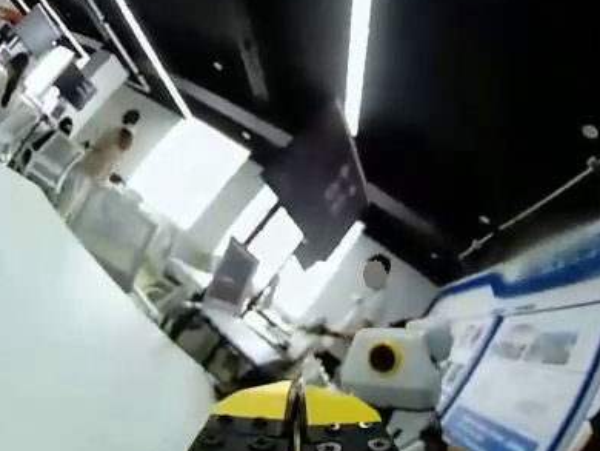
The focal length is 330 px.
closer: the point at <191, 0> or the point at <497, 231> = the point at <191, 0>
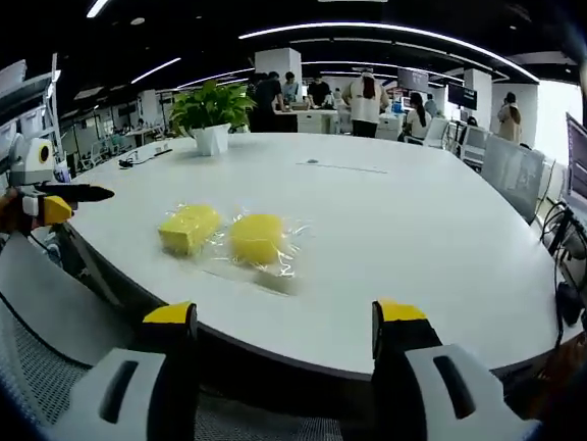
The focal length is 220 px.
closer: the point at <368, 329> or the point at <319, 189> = the point at <368, 329>
